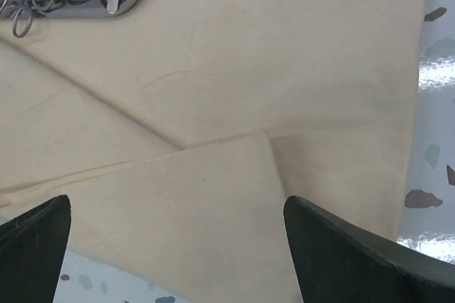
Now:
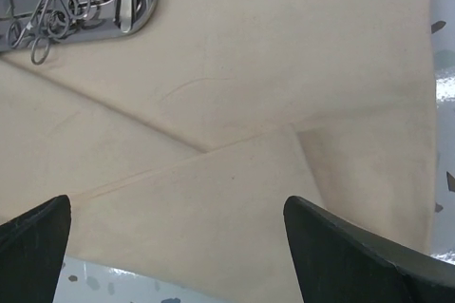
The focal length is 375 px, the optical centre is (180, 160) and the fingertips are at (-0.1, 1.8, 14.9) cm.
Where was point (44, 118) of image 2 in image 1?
[22, 96]
